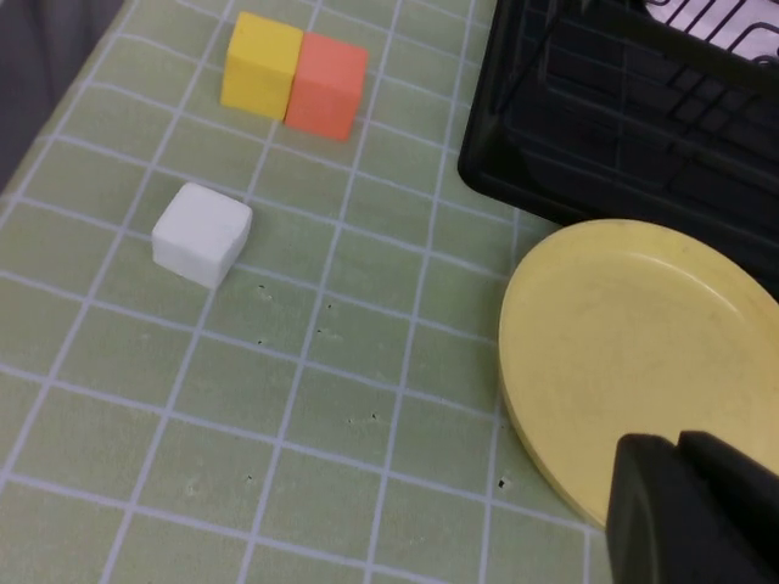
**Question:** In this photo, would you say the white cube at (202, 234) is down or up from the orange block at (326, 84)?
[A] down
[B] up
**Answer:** [A]

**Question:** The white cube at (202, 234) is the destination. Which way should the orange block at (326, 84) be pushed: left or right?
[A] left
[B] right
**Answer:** [A]

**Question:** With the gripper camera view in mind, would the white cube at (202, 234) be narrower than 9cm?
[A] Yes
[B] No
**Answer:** [A]

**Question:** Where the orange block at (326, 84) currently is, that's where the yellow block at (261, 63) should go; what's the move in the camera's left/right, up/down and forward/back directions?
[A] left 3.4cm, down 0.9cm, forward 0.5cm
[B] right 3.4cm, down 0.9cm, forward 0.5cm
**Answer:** [B]

